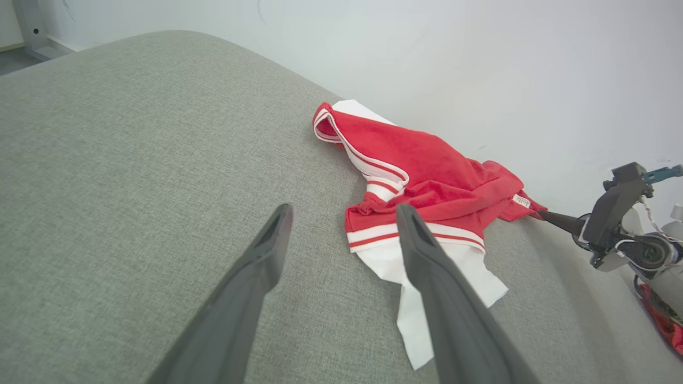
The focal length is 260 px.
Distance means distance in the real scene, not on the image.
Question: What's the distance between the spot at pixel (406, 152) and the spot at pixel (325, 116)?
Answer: About 93 mm.

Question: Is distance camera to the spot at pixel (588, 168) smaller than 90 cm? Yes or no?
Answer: Yes.

